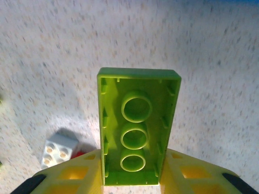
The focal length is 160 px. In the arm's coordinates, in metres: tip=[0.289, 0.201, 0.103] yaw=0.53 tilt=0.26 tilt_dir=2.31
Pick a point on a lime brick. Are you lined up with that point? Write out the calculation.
Lime brick: at (137, 125)
Where the gripper would land: (132, 157)
Offset right in the picture ≈ 0.003 m
Offset up in the picture ≈ 0.024 m
Picture right, in the arm's axes = (cos(yaw), sin(yaw)) = (cos(0.53), sin(0.53)) = (0.863, 0.506)
Picture up, in the arm's axes = (-sin(yaw), cos(yaw)) = (-0.506, 0.863)
Move = offset right × picture right + offset up × picture up = 0.003 × (0.863, 0.506) + 0.024 × (-0.506, 0.863) = (-0.010, 0.022) m
Goal = tip + move = (0.289, 0.201) + (-0.010, 0.022) = (0.279, 0.223) m
Distance to move = √((-0.010)² + 0.022²) = 0.024 m
Lined up (within 0.02 m)? 0.024 ≥ 0.02, so no
